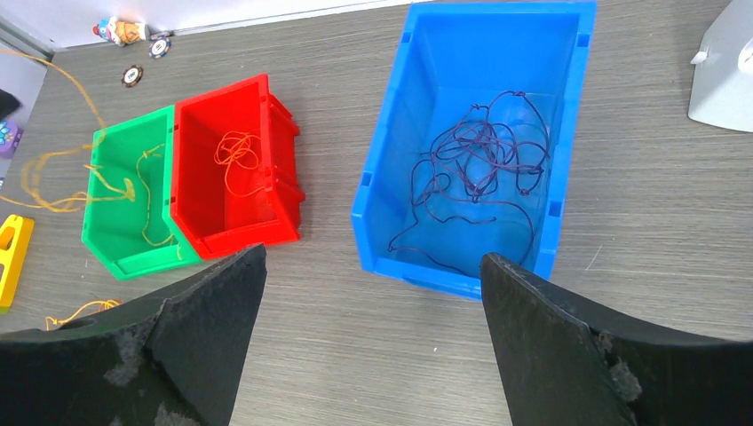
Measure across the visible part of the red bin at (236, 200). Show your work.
True span ≈ 13.2 cm
Edges: (172, 181), (294, 154)
Span in the image = √((294 − 172)² + (181 − 154)²) = 125 px
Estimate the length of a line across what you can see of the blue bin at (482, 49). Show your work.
True span ≈ 14.8 cm
Edges: (376, 125), (570, 156)
Span in the image = √((570 − 376)² + (156 − 125)²) = 196 px
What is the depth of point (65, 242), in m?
0.542
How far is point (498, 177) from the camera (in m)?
0.385
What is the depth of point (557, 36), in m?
0.319
